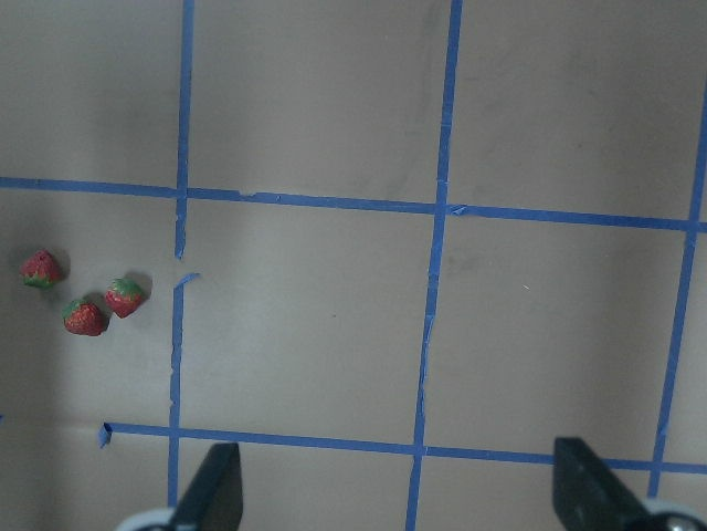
Query: distance from point [594, 475] to point [119, 253]?
(1) 0.469 metres (2) 0.277 metres (3) 0.163 metres (4) 0.795 metres
Result: 1
Query: Pick the farther one: point [594, 475] or point [631, 345].
(1) point [594, 475] (2) point [631, 345]
Result: 2
Query: how far between point [116, 238] and point [504, 288]
(1) 0.372 metres (2) 0.044 metres (3) 0.089 metres (4) 0.182 metres
Result: 1
Query: From the camera's point of view, is point [119, 253] more than 0.28 metres away?
(1) Yes (2) No
Result: 1
